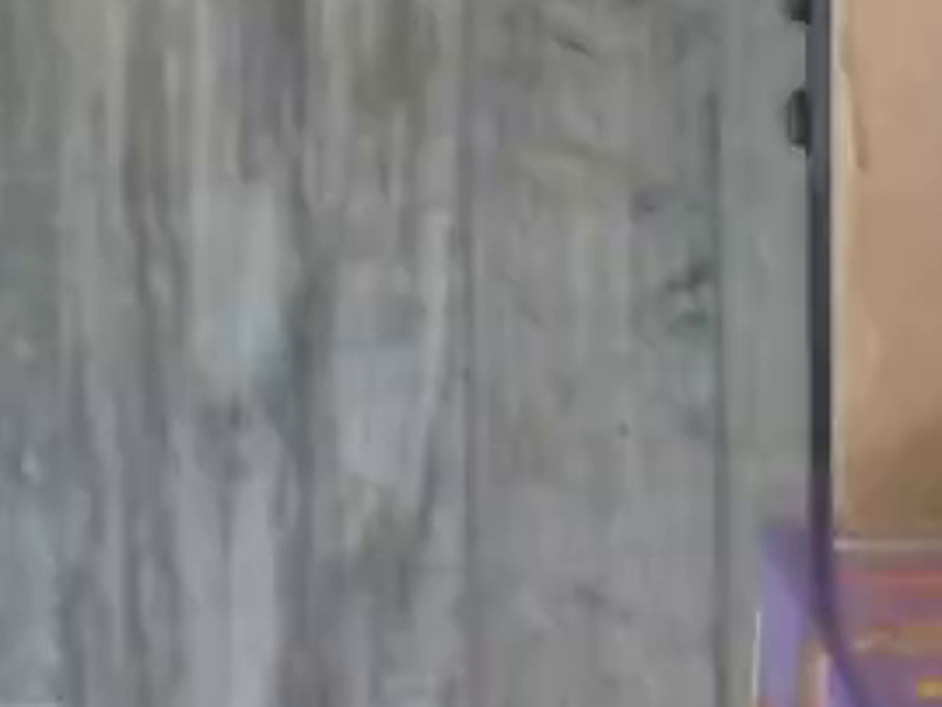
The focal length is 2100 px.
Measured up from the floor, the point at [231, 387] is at 0.0 centimetres.
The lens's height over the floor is 39.7 centimetres.
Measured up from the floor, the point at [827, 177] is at 6.2 centimetres.
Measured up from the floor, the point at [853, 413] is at 6.8 centimetres.
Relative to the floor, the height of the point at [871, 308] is 6.8 centimetres.
